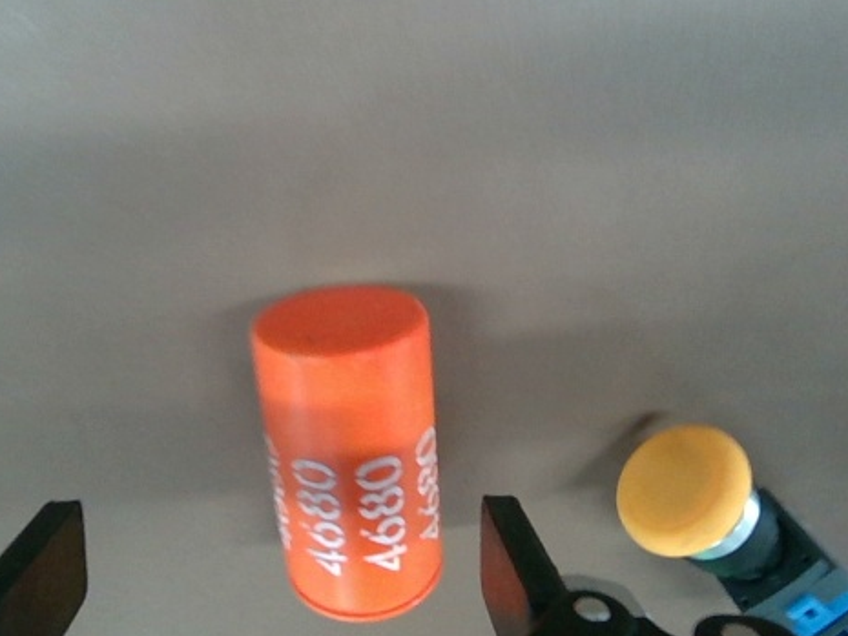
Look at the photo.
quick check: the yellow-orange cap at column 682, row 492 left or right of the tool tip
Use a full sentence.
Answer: To reach the yellow-orange cap at column 682, row 492, the hand has to go right.
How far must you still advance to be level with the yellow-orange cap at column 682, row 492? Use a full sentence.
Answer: Projected onto the approach axis, the distance from the fingertips to the yellow-orange cap at column 682, row 492 comes to 2.6 cm.
